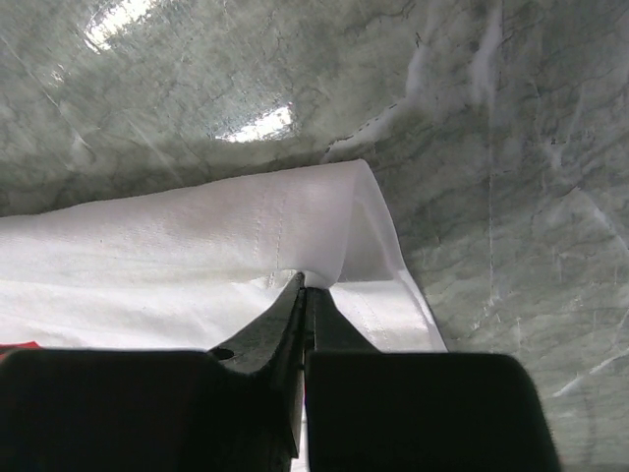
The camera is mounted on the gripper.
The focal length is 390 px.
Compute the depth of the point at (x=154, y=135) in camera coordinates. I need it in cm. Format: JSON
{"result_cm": 11.6}
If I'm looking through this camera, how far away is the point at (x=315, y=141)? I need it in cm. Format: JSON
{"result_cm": 11.0}
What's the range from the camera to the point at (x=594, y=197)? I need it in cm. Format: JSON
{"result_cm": 11.1}
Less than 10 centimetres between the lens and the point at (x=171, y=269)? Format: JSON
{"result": false}
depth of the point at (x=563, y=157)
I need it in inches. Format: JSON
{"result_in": 4.1}
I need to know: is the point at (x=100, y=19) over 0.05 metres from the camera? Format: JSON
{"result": true}
